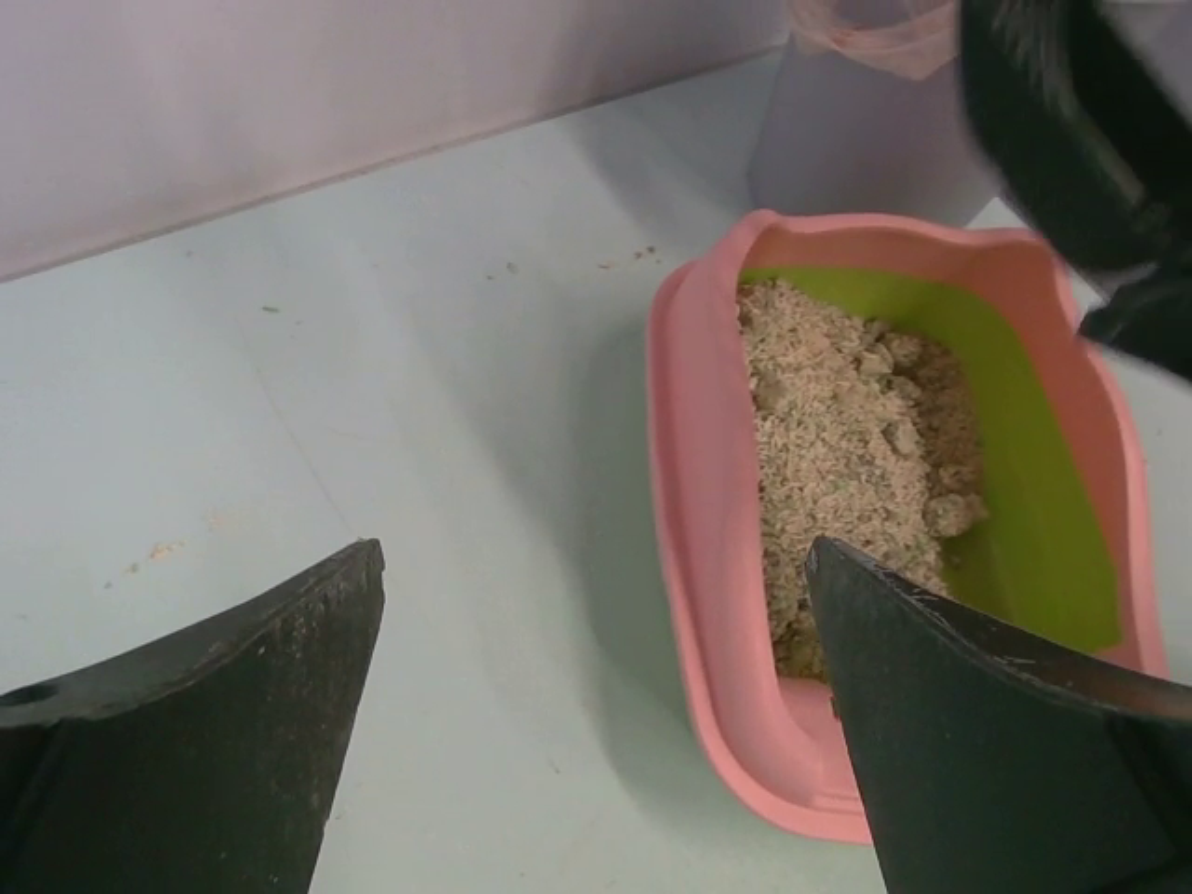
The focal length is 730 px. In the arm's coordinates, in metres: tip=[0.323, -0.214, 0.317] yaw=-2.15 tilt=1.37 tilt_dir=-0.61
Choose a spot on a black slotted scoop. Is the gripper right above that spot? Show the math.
Black slotted scoop: pixel (1086, 138)
Spot straight below the gripper: (521, 732)
Offset right in the image ≈ 0.143 m
Offset up in the image ≈ 0.125 m
Image right, in the arm's axes = (cos(yaw), sin(yaw)) = (cos(-2.15), sin(-2.15)) = (-0.547, -0.837)
Image up, in the arm's axes = (-sin(yaw), cos(yaw)) = (0.837, -0.547)
Move = offset right × image right + offset up × image up = 0.143 × (-0.547, -0.837) + 0.125 × (0.837, -0.547) = (0.026, -0.188) m
New position = tip + move = (0.323, -0.214) + (0.026, -0.188) = (0.349, -0.402) m
Distance to move = √(0.026² + (-0.188)²) = 0.190 m
Lined up (within 0.02 m)? 0.190 ≥ 0.02, so no
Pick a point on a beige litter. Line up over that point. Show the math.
Beige litter: pixel (863, 405)
Spot straight below the gripper: (521, 732)
Offset right in the image ≈ 0.229 m
Offset up in the image ≈ 0.216 m
Image right, in the arm's axes = (cos(yaw), sin(yaw)) = (cos(-2.15), sin(-2.15)) = (-0.547, -0.837)
Image up, in the arm's axes = (-sin(yaw), cos(yaw)) = (0.837, -0.547)
Move = offset right × image right + offset up × image up = 0.229 × (-0.547, -0.837) + 0.216 × (0.837, -0.547) = (0.056, -0.310) m
New position = tip + move = (0.323, -0.214) + (0.056, -0.310) = (0.379, -0.524) m
Distance to move = √(0.056² + (-0.310)²) = 0.315 m
Lined up to begin with (within 0.02 m)? 0.315 ≥ 0.02, so no
